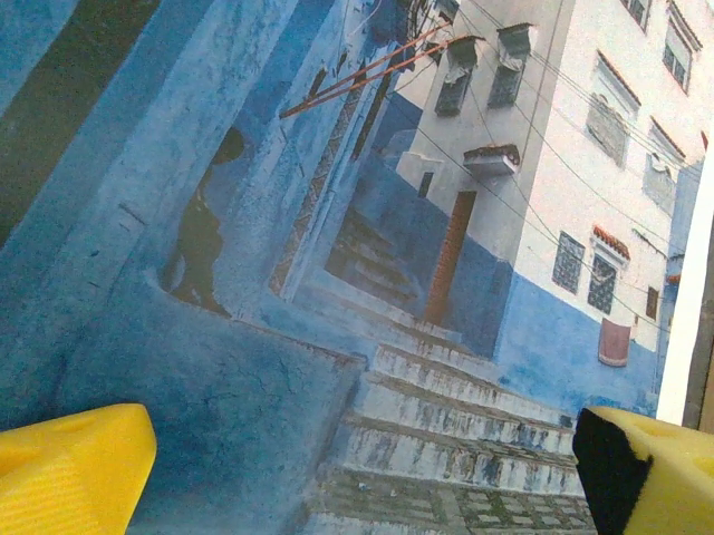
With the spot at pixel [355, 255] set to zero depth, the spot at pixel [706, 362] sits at eleven centimetres.
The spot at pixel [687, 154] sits twenty-two centimetres from the camera.
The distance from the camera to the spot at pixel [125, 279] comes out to ten centimetres.
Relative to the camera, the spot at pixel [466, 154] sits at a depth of fourteen centimetres.
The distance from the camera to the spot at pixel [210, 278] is ten centimetres.
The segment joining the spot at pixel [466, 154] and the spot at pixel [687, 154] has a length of fifteen centimetres.
